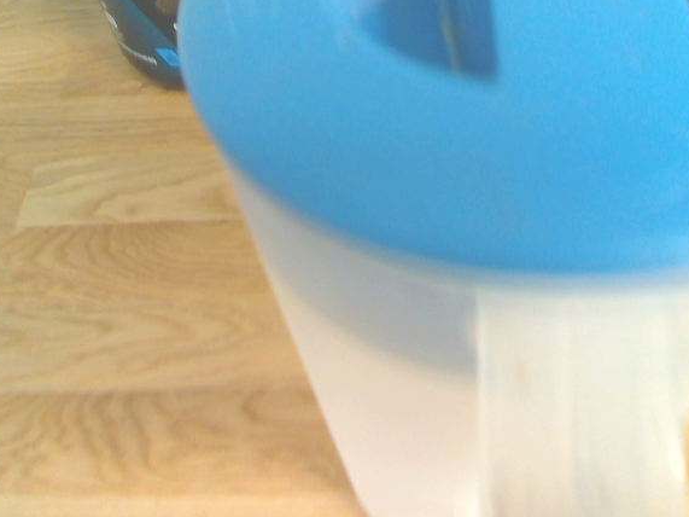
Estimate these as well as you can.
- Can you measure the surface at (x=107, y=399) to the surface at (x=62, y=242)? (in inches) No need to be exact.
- approximately 4in
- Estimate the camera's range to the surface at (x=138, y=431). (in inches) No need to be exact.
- approximately 12in
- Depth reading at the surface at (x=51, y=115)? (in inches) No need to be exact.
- approximately 16in
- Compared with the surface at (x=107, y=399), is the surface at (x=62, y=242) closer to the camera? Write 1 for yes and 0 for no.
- 0
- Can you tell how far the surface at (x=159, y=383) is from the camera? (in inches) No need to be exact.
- approximately 13in
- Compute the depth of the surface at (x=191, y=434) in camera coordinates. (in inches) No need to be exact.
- approximately 12in
